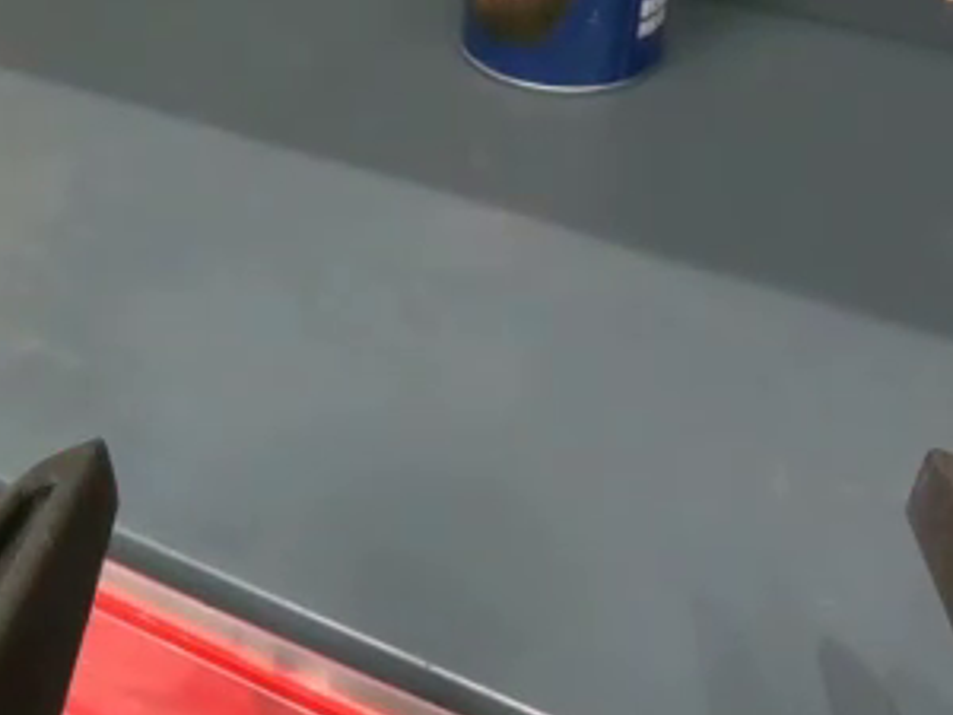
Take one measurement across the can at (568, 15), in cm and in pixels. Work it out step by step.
True size ≈ 6.0 cm
Opposite edges: (465, 15), (665, 15)
Size in pixels = 665 - 465 = 200 px
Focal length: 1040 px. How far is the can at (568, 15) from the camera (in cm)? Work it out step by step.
Distance from the camera = focal length · true size / size in pixels = 1040 · 6.0 / 200 = 31.2 cm
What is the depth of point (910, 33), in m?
0.352
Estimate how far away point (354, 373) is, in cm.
24.4
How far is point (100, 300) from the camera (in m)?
0.257
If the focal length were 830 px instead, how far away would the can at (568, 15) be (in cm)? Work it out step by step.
Distance from the camera = focal length · true size / size in pixels = 830 · 6.0 / 200 = 24.9 cm
